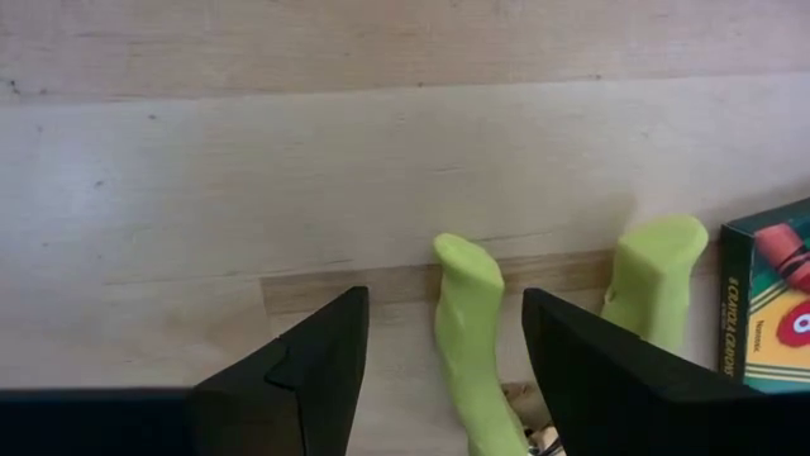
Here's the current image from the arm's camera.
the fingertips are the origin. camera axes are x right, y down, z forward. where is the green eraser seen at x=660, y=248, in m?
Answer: (0.049, -0.015, -0.015)
